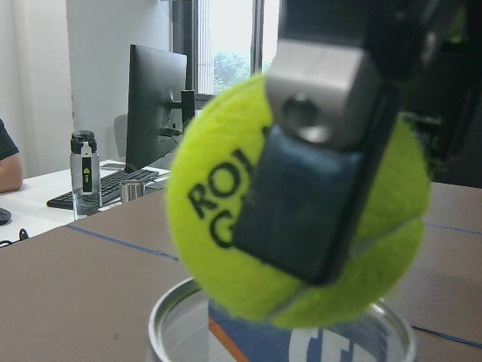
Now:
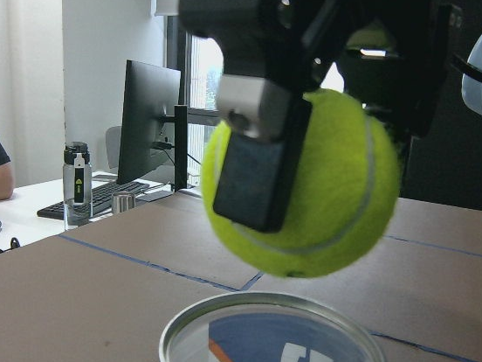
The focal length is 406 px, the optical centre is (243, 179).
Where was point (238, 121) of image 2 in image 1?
moved
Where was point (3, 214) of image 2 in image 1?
[12, 205]
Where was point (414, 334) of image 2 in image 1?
[435, 322]
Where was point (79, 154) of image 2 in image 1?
[85, 143]
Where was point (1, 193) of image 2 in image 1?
[10, 184]
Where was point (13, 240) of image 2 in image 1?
[22, 231]
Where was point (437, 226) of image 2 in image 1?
[455, 208]
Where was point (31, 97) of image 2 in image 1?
[39, 87]
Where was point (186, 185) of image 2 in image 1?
hidden
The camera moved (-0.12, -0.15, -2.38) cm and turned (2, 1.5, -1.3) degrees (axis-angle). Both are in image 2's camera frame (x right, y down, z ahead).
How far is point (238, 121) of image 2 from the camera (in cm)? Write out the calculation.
Same point in image 1: it moved, so can't triangulate
Estimated depth ≈ 14.2 cm
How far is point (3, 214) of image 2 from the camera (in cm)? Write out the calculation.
Same point in image 1: (12, 205)
Lens distortion: small
With the camera's turn undone = (12, 205) rotated by (-2, -1.5, 1.3) degrees = (-4, 214)
Parallax in x = -4 − 3 = -7 px, too small to triangulate
Estimated depth ≈ 115.1 cm
